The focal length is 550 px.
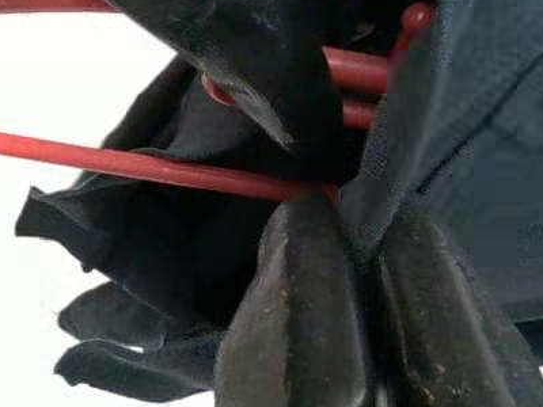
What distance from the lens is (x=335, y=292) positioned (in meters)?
0.062

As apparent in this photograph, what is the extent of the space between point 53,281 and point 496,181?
0.733 meters

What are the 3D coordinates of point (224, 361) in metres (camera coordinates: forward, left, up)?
(0.061, 0.005, -0.018)

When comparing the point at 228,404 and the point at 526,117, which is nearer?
the point at 228,404

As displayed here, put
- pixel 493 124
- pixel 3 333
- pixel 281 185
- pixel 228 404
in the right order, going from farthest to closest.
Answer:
pixel 3 333 > pixel 281 185 > pixel 493 124 > pixel 228 404

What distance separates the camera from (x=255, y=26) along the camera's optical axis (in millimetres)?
83

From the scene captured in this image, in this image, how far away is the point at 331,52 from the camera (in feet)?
0.325

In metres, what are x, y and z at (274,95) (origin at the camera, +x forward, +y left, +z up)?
(0.094, -0.001, 0.019)

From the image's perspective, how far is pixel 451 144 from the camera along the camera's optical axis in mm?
95

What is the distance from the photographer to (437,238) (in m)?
0.070

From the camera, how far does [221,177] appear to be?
0.130 m

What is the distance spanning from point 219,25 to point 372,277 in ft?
0.141

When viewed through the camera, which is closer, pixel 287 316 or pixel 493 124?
pixel 287 316

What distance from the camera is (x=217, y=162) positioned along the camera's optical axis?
0.135 meters

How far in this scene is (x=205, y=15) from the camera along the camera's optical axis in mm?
79

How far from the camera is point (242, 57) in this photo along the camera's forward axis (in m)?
0.086

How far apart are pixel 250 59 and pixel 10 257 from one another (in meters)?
0.739

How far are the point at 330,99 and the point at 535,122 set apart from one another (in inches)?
1.52

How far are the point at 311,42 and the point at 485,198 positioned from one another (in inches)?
2.03

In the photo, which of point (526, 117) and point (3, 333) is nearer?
point (526, 117)

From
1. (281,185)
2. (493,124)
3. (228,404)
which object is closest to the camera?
(228,404)

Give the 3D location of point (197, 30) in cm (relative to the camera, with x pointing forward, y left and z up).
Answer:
(8.1, 1.1, 2.6)
